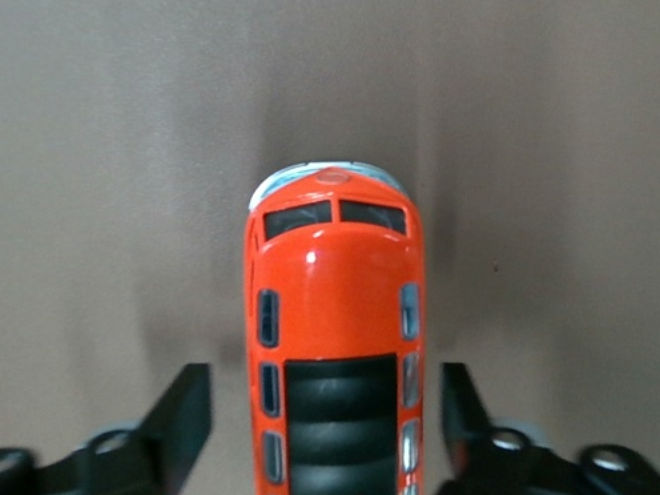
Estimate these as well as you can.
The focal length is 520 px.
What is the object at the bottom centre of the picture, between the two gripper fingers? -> a toy vehicle
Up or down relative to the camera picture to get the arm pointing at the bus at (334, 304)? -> Up
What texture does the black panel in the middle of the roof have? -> It has rounded ridges running across it.
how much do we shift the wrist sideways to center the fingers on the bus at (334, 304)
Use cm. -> Right 0.5 cm
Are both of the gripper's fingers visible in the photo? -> Yes, one finger is visible on each side near the bottom.
